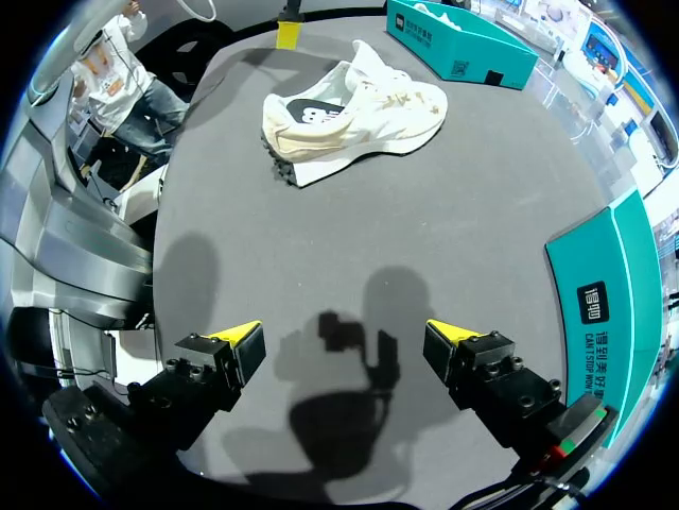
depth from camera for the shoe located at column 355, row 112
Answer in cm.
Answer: 22.0
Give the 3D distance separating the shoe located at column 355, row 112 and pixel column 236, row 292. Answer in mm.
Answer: 257
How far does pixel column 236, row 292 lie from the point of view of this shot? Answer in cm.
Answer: 25.5
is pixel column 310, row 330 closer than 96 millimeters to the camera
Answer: no
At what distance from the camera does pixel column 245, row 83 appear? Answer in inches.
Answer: 16.1
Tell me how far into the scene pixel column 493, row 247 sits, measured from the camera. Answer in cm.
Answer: 25.1
